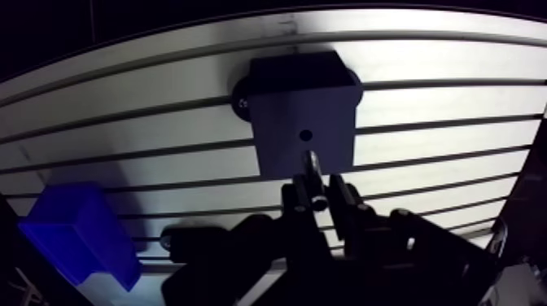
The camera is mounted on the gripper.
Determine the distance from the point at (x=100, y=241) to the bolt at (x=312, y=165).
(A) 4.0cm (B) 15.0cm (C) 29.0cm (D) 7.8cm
C
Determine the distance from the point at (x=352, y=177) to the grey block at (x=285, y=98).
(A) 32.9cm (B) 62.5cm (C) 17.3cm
C
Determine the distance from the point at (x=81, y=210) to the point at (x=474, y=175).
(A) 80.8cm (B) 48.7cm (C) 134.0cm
B
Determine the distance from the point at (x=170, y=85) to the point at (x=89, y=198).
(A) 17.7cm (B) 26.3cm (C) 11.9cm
A
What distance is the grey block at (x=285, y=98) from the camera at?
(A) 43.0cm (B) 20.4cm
B
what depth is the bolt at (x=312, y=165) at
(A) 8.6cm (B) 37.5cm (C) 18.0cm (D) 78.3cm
C
